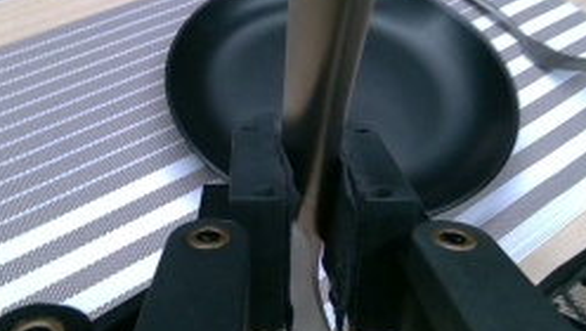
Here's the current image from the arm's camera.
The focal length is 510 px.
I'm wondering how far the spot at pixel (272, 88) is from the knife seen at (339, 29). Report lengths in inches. 10.0
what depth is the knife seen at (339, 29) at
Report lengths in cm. 7.1
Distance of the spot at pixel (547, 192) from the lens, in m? 0.306
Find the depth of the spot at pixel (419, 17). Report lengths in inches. 14.1
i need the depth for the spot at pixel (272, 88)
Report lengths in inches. 12.7
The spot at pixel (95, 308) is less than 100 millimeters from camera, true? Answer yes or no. no
